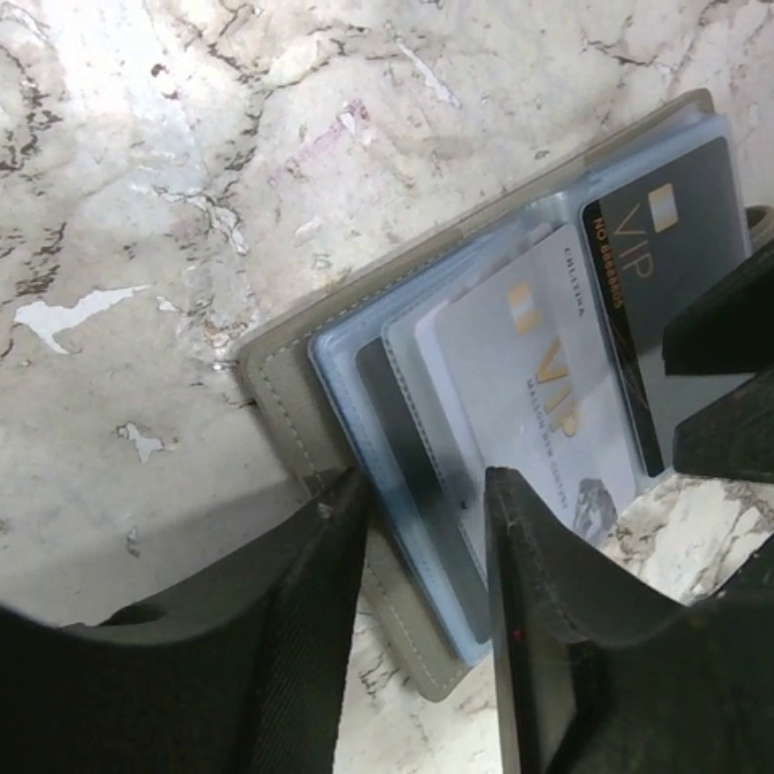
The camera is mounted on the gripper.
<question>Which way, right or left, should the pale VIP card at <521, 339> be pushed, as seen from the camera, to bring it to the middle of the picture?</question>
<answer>Left</answer>
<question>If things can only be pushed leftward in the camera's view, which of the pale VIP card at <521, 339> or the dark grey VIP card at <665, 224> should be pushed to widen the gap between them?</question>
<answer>The pale VIP card</answer>
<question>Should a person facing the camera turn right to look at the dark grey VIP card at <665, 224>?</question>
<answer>No</answer>
